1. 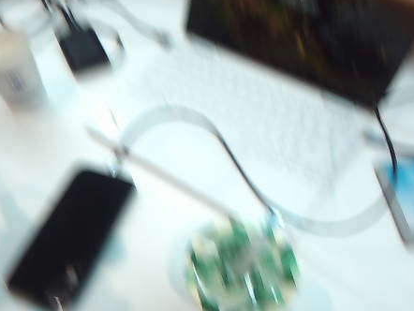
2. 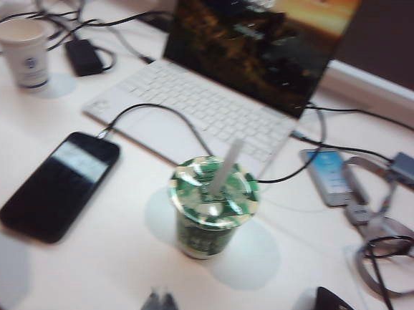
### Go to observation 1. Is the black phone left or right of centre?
left

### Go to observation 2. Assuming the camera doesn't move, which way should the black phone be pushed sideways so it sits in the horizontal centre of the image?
right

